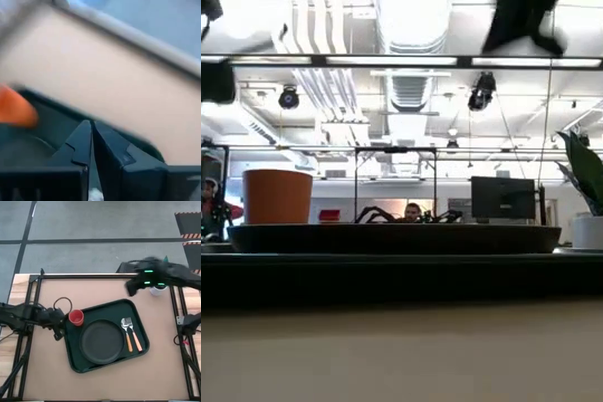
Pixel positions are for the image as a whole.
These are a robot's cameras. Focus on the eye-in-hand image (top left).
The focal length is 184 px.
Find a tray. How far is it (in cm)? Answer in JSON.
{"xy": [39, 139], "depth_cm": 44.4}
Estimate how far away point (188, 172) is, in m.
0.035
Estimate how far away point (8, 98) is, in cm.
40.9
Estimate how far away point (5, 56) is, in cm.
58.9
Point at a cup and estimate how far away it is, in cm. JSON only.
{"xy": [9, 106], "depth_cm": 40.6}
